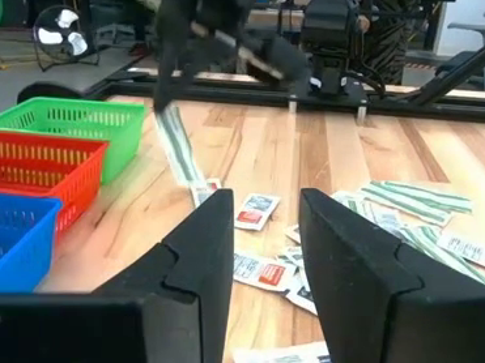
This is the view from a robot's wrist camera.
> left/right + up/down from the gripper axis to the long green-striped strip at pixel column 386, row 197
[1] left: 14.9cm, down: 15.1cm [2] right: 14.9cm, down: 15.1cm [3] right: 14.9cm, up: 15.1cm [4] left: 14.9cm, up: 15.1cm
[2] right: 14.9cm, down: 15.1cm
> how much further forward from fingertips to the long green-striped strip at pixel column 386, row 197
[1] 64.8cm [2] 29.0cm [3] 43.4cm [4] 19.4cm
[2] 29.0cm
